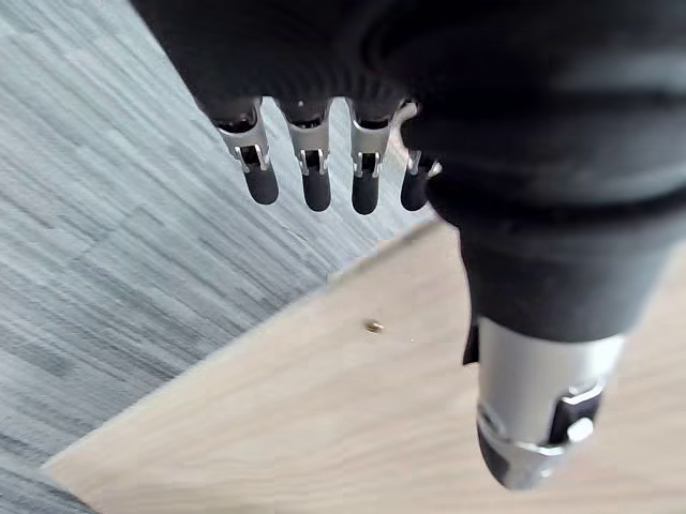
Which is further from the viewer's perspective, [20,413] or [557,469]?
[20,413]

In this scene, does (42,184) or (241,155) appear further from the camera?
(42,184)

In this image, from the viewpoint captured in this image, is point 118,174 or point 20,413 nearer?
point 20,413

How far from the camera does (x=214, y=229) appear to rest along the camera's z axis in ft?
3.151

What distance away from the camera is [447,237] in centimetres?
9.2

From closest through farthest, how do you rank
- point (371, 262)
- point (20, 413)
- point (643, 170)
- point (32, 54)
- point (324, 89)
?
point (643, 170)
point (324, 89)
point (371, 262)
point (20, 413)
point (32, 54)

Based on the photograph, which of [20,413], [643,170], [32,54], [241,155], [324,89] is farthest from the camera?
[32,54]

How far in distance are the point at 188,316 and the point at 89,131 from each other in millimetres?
523

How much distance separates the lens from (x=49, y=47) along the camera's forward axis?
2.702ft

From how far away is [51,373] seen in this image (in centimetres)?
54.0

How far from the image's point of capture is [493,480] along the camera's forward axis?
0.139 metres

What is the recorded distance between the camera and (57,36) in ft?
2.815

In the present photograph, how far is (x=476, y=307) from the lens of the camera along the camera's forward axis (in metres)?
0.065

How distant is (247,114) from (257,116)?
0.055ft

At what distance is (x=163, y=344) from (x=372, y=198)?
2.255ft

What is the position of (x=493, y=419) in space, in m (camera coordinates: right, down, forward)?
(0.030, 0.032, 0.068)

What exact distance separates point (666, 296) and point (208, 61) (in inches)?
4.83

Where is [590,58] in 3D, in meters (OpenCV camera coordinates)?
(0.025, -0.022, 0.034)

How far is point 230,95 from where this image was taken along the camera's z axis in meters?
0.075

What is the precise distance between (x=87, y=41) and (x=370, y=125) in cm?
126.9

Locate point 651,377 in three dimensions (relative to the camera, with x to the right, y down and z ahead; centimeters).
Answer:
(8.8, 3.3, 9.6)

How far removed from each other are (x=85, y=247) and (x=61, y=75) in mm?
505

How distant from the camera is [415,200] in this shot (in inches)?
6.40
